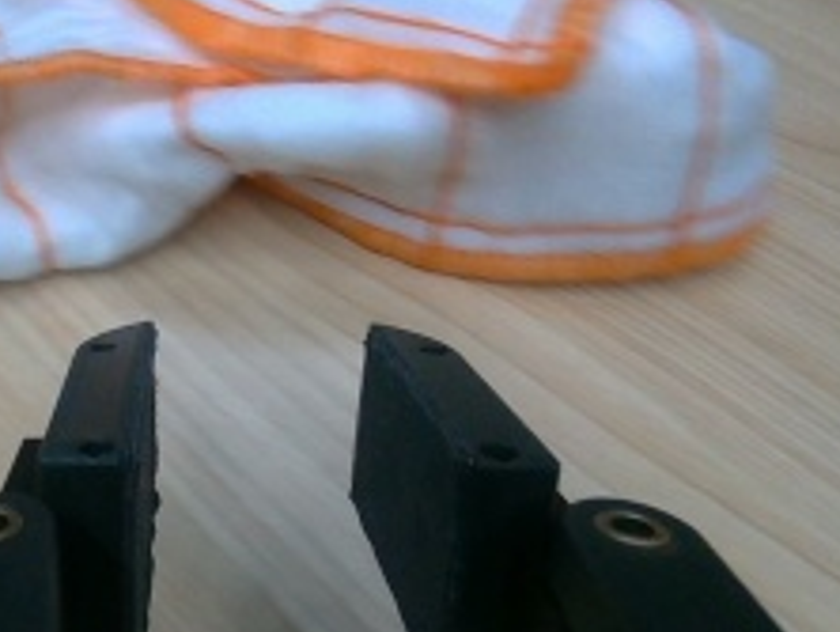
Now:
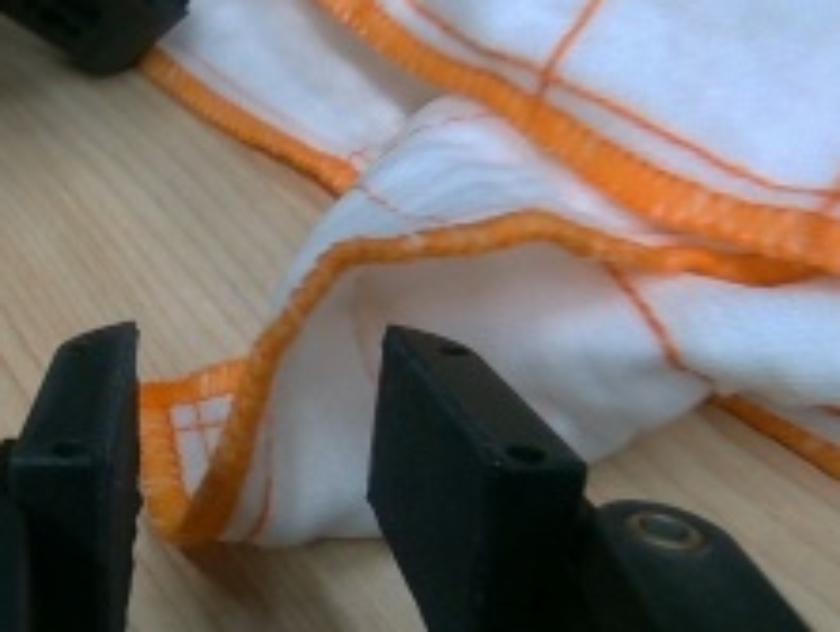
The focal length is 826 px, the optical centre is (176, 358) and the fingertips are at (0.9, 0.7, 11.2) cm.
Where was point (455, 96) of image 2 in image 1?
out of view
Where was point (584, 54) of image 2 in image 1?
out of view
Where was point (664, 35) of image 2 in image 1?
out of view
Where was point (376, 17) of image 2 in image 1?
out of view
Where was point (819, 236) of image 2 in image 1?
[301, 44]
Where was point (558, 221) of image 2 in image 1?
[96, 56]
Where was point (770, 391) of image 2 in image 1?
[275, 168]
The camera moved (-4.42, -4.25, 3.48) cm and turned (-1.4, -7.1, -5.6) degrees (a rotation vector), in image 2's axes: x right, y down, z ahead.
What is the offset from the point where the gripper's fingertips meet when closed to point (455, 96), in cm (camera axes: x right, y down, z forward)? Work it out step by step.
Same point in image 1: out of view, so can't triangulate
Estimated depth ≈ 15.1 cm
Right of the camera = (x - centre x) * depth / focal length = (455 - 176) * 15.1 / 826 = 5.1 cm
Down from the camera = (y - centre y) * depth / focal length = (96 - 358) * 15.1 / 826 = -4.8 cm
Offset = (right, down, depth) - fingertips = (5.1, -4.8, 15.1) - (0.9, 0.7, 11.2) = (4.2, -5.5, 3.9) cm
Is that point where the fingertips would close? no
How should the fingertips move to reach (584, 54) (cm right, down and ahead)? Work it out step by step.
Same point in image 1: out of view, so can't triangulate
Estimated depth ≈ 13.4 cm
Right of the camera = (x - centre x) * depth / focal length = (584 - 176) * 13.4 / 826 = 6.6 cm
Down from the camera = (y - centre y) * depth / focal length = (54 - 358) * 13.4 / 826 = -4.9 cm
Offset = (right, down, depth) - fingertips = (6.6, -4.9, 13.4) - (0.9, 0.7, 11.2) = (5.7, -5.6, 2.2) cm
Is that point where the fingertips would close? no
